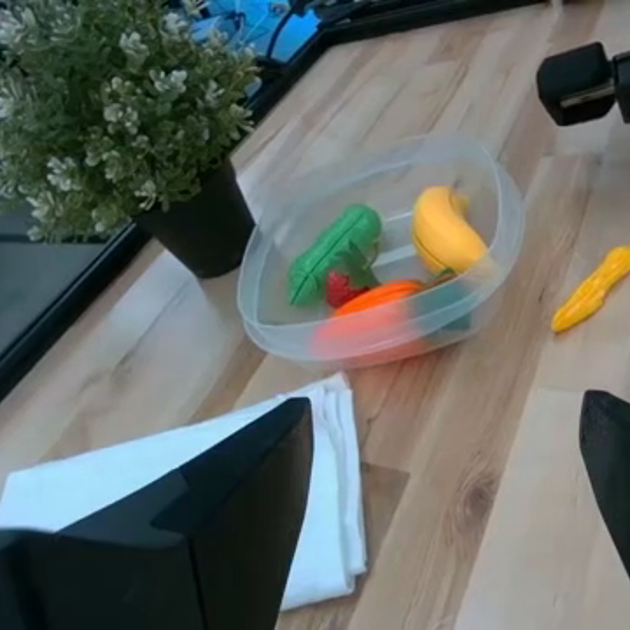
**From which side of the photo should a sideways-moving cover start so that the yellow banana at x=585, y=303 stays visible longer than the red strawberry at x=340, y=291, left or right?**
left

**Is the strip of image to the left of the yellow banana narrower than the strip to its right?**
no

